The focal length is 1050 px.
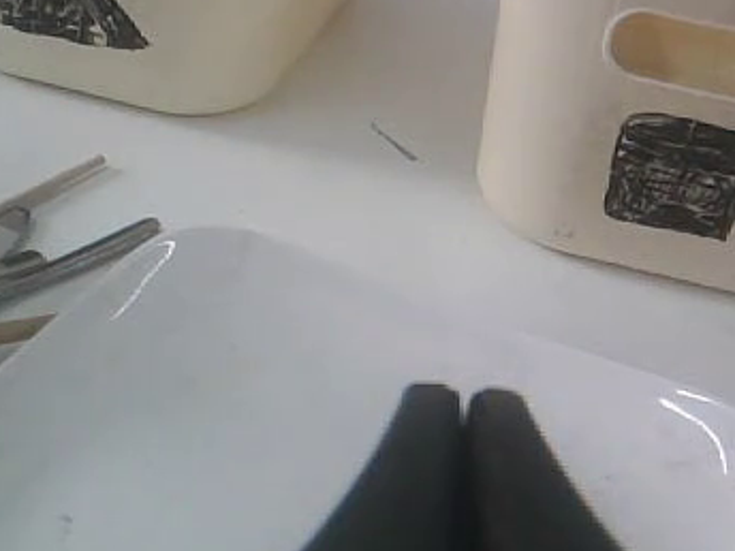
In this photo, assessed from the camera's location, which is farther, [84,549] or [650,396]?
[650,396]

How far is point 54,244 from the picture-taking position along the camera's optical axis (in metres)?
0.435

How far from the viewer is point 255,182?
0.484 m

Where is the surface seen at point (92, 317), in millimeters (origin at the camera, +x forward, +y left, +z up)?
(387, 96, -14)

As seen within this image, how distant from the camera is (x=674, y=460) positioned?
362mm

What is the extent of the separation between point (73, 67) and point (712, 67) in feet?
1.034

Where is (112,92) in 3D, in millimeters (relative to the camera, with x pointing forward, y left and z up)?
(512, 121, 88)

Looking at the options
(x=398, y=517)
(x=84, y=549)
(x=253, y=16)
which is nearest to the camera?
(x=398, y=517)

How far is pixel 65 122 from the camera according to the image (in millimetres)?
504

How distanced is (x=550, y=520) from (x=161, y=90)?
443 mm

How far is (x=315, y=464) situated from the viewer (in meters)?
0.356

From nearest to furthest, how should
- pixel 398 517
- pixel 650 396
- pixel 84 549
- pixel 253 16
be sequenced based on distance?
pixel 398 517 < pixel 84 549 < pixel 650 396 < pixel 253 16

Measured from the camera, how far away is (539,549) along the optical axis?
8.4 centimetres

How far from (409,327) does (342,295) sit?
0.097ft

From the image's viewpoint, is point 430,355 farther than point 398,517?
Yes

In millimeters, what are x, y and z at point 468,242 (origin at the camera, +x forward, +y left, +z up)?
(462, -45, 14)

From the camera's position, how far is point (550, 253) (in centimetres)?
46.3

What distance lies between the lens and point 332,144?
1.684ft

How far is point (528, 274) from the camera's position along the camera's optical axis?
1.479 feet

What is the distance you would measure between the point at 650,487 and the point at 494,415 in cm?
26.4

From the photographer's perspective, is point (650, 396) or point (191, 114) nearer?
point (650, 396)

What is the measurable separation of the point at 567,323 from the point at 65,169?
0.749 ft

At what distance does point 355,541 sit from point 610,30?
1.071ft
